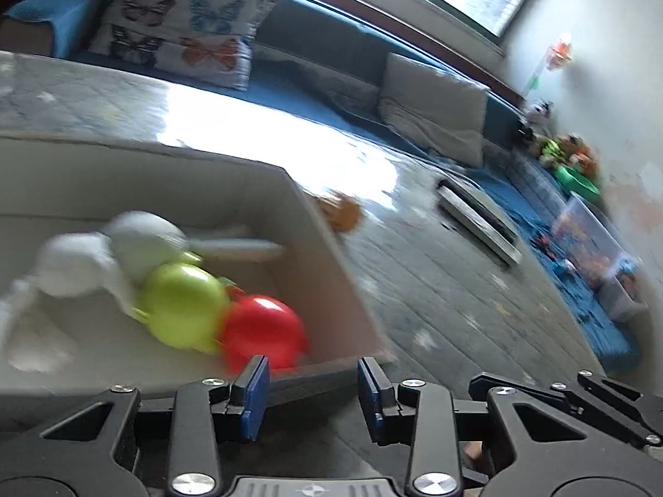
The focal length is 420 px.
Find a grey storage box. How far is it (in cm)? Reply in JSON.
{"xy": [335, 261], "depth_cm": 27.2}
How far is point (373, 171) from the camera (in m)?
0.573
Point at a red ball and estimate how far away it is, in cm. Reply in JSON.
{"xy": [263, 330], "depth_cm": 23.5}
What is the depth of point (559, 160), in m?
1.994
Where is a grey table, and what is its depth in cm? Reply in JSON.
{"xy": [451, 298], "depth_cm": 43.4}
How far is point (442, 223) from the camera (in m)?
0.559
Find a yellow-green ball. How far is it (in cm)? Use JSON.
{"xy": [184, 306], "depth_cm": 22.2}
